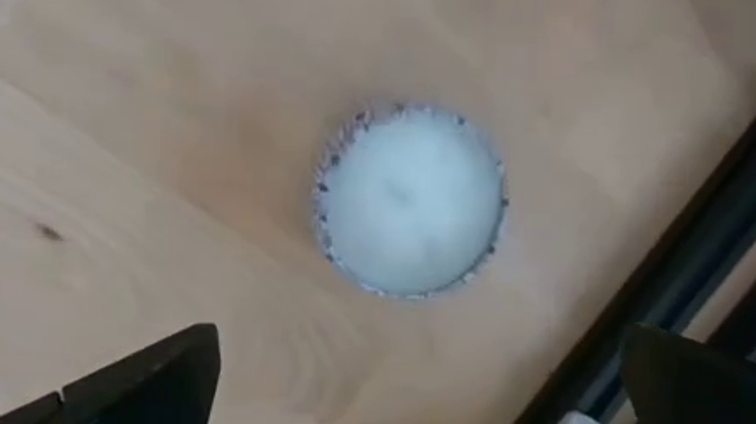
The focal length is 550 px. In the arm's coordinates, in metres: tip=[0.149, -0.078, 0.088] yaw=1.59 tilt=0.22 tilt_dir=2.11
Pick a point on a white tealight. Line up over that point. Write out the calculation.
White tealight: pixel (412, 197)
Spot straight below the gripper: (358, 258)
Gap right in the picture ≈ 0.017 m
Gap up in the picture ≈ 0.019 m
Picture right, in the arm's axes = (cos(yaw), sin(yaw)) = (cos(1.59), sin(1.59)) = (-0.019, 1.000)
Picture up, in the arm's axes = (-sin(yaw), cos(yaw)) = (-1.000, -0.019)
Move = gap right * picture right + gap up * picture up = 0.017 * (-0.019, 1.000) + 0.019 * (-1.000, -0.019) = (-0.019, 0.017) m
New position = tip + move = (0.149, -0.078) + (-0.019, 0.017) = (0.130, -0.061) m
Distance to move = sqrt((-0.019)^2 + 0.017^2) = 0.025 m
Lined up before the move (within 0.02 m)? 0.025 >= 0.02, so no
